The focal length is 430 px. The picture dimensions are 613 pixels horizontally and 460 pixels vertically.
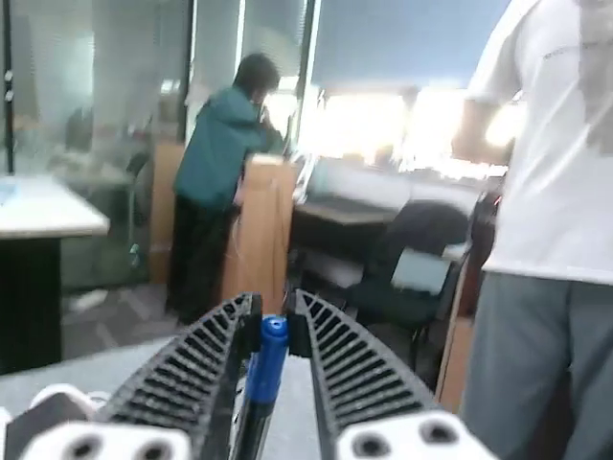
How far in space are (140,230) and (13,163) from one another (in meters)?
0.652

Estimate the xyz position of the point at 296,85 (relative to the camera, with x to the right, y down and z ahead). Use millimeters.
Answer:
(-22, -860, 2688)

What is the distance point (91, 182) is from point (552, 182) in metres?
2.049

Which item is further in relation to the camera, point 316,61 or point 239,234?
point 316,61

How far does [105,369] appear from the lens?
63.2cm

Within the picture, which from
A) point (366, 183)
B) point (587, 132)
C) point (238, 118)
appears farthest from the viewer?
point (366, 183)

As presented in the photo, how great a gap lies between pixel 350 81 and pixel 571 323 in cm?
193.4

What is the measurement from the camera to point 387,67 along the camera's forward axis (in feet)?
7.193

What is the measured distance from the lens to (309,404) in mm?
607

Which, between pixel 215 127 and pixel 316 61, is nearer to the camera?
pixel 215 127

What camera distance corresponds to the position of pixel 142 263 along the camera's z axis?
235.8cm

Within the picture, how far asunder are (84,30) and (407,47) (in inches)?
59.26

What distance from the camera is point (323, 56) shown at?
2515 mm

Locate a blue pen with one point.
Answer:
(264,369)

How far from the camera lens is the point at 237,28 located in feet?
8.190

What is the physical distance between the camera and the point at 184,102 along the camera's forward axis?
2.358 metres

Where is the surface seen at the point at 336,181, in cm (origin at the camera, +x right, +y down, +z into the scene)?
(20.2, -23.8, 238.4)

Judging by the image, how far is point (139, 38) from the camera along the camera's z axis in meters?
2.165
